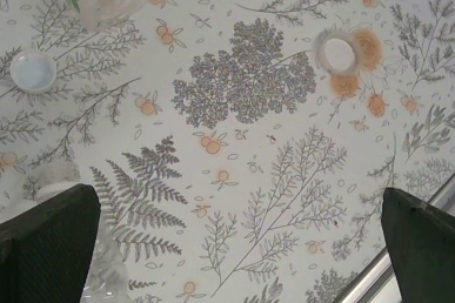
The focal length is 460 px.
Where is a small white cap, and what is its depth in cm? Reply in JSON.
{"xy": [33, 68], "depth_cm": 33.0}
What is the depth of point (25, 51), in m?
0.329
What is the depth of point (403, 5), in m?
0.461
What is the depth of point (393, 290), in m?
0.398
